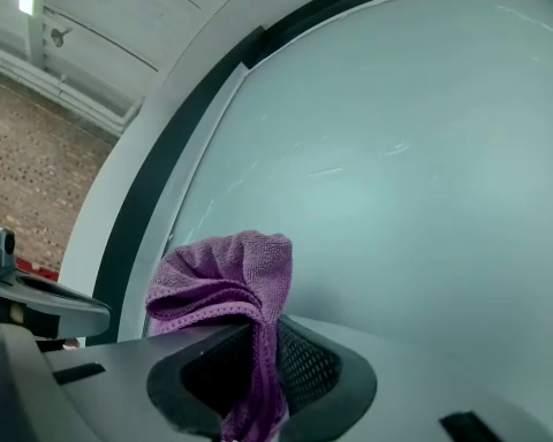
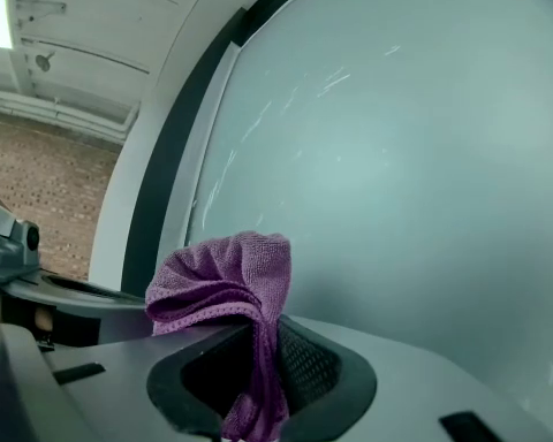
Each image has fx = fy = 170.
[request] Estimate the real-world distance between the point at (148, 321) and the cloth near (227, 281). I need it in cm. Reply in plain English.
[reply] I get 6.9 centimeters.
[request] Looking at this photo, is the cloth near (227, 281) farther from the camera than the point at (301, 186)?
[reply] No.
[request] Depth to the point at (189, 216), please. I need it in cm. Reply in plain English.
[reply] The depth is 35.7 centimeters.
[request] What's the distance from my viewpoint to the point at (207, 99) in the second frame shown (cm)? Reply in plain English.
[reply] I'd estimate 43.0 centimeters.
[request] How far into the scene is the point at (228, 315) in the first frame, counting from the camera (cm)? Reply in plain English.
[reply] Close to 8.8 centimeters.
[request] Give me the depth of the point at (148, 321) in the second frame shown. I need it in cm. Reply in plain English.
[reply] The depth is 9.2 centimeters.
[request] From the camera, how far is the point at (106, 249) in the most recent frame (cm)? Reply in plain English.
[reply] It's 82.0 centimeters away.
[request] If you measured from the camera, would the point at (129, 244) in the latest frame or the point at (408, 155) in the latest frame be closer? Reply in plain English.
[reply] The point at (408, 155) in the latest frame is closer to the camera.
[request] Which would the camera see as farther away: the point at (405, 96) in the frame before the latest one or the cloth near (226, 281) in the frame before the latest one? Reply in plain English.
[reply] The point at (405, 96) in the frame before the latest one is further away.
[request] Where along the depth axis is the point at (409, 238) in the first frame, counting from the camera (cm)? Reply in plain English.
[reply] Somewhere near 9.0 centimeters.
